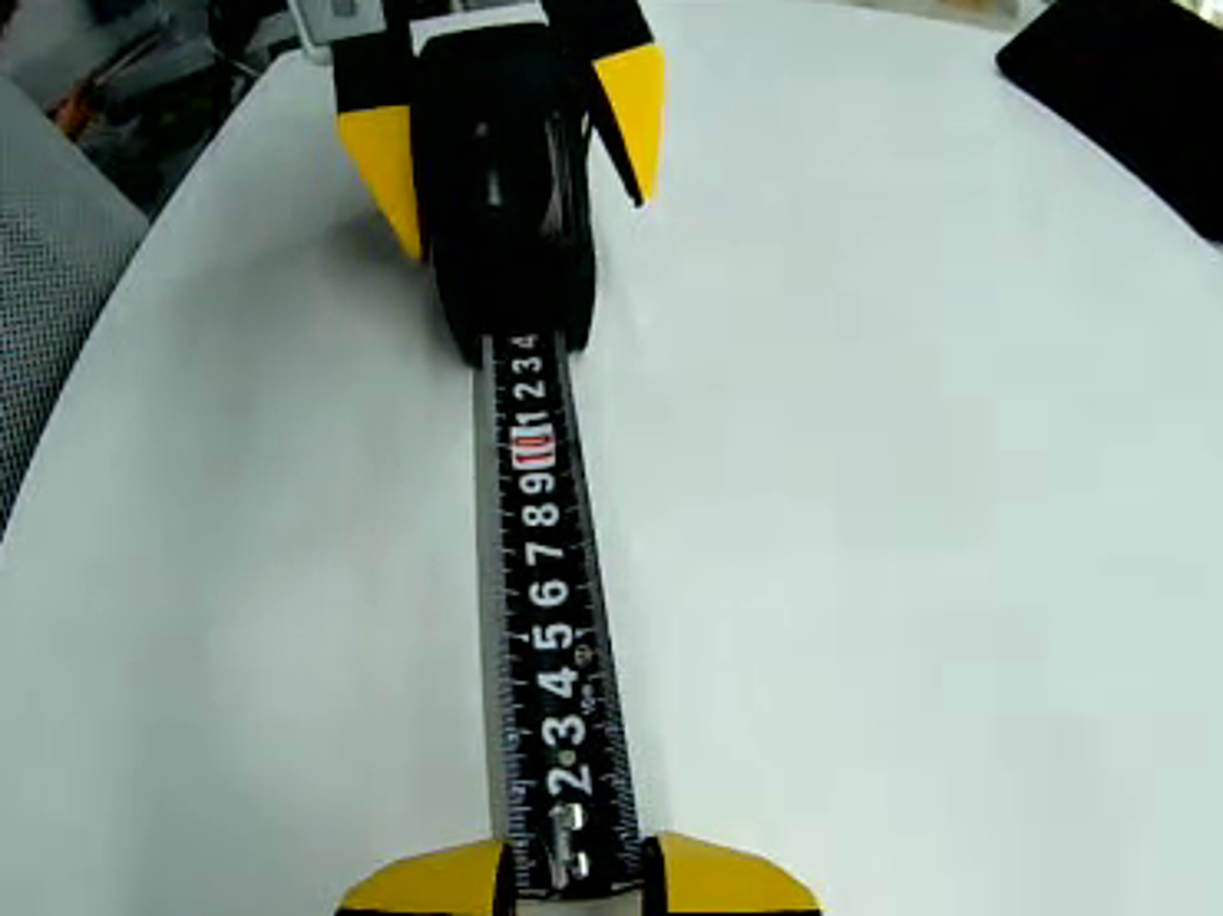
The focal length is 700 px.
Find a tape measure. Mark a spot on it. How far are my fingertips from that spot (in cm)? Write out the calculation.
Where the fingertips would meet: at (599, 813), depth ≈ 12.5 cm
Tape measure: at (566, 795), depth ≈ 11.6 cm
Ahead = object depth - fingertip depth = 11.6 - 12.5 = -0.9 cm
Right of the fingertips ≈ -0.6 cm
Down from the fingertips ≈ -0.9 cm
Distance = √(ahead² + right² + down²) = √((-0.9)² + (-0.6)² + (-0.9)²) = 1.4 cm
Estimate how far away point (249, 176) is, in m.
0.310
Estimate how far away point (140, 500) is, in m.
0.176
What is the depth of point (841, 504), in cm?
16.3
